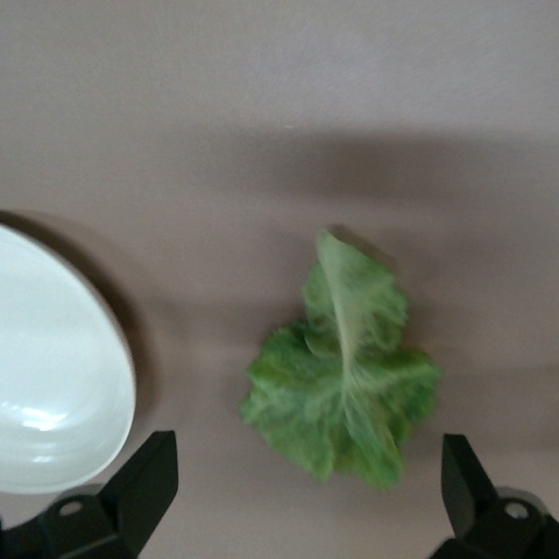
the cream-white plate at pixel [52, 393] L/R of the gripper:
left
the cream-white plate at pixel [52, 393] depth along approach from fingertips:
5.4 inches
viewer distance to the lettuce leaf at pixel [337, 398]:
10.6 inches
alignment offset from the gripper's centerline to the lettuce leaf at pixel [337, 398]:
right by 0.3 inches, then down by 0.9 inches
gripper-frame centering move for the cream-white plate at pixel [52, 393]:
left by 7.3 inches, then down by 1.3 inches
